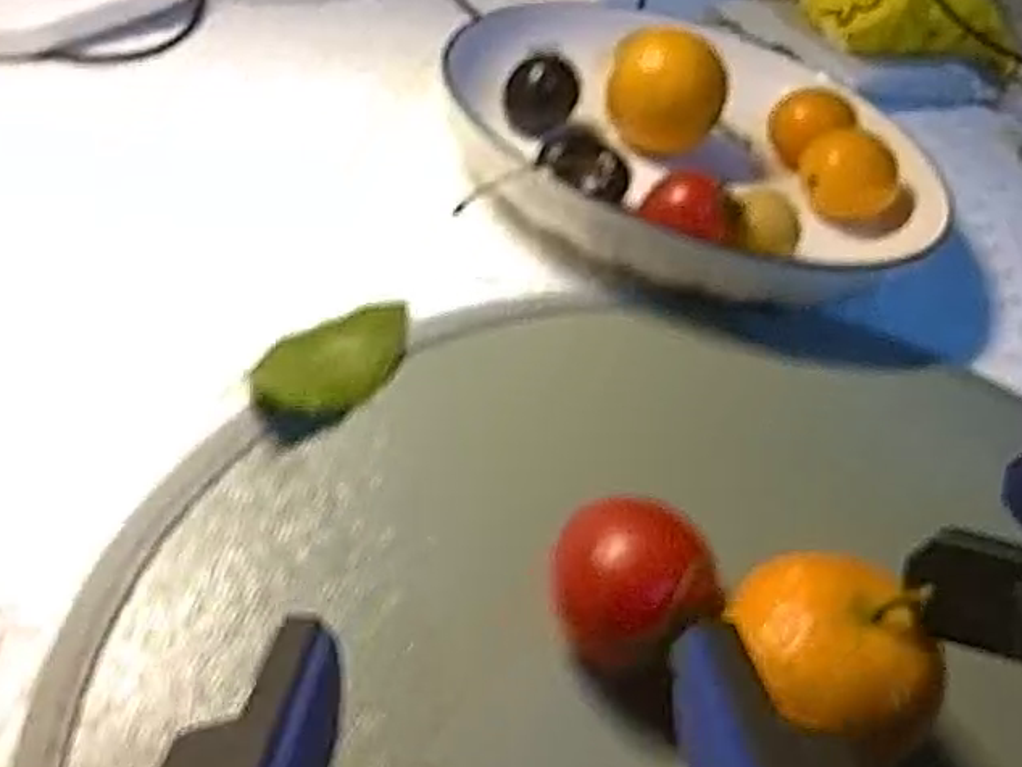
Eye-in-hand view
Horizontal move in the image needed to bring the white plate located at 826,276 to the small leaf located at 324,371: left.
From the orange located at 834,640, the spot where the red tomato located at 637,574 is lies, in the camera's frame, 0.031 m to the left, 0.009 m up and 0.014 m forward.
Along the image's vertical axis, the orange located at 834,640 is displaced from the white plate located at 826,276 in this direction: down.
the depth move for the white plate located at 826,276 to reach the orange located at 834,640, relative to the camera, is closer
Vertical direction in the photo, the orange located at 834,640 to the small leaf located at 324,371: up.
